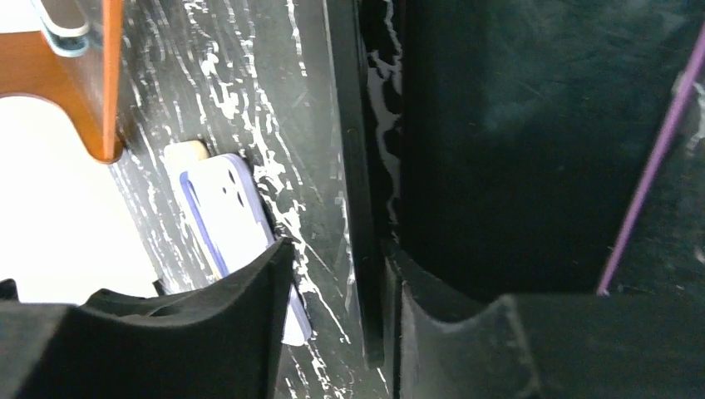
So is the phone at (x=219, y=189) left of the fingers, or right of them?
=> left
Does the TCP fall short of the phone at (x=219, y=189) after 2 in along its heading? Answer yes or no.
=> yes
